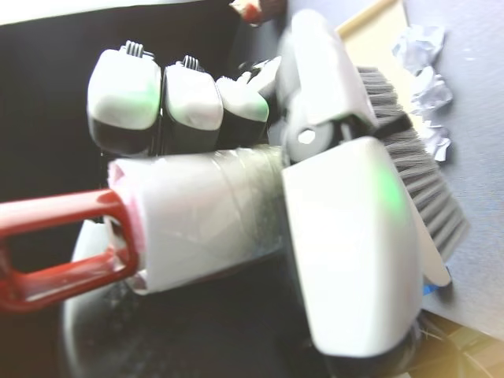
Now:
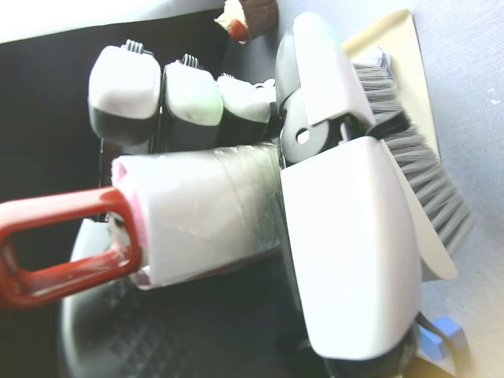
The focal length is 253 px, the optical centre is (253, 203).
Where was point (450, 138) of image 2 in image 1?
[432, 98]
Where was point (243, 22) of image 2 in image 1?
[257, 6]
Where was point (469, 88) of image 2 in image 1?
[446, 55]
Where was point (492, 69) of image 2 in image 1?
[463, 38]
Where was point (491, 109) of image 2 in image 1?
[463, 71]
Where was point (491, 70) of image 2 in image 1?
[462, 39]
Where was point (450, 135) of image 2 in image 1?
[431, 96]
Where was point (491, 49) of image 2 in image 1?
[462, 22]
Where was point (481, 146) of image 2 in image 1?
[456, 102]
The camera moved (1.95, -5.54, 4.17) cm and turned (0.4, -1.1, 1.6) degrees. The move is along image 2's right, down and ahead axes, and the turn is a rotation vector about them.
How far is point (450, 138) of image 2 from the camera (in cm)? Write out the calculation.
Match in image 1: (432, 98)
Lens distortion: too large to triangulate
Depth ≈ 19.9 cm
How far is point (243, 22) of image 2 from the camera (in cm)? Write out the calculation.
Match in image 1: (257, 6)
Lens distortion: too large to triangulate
Depth ≈ 35.0 cm
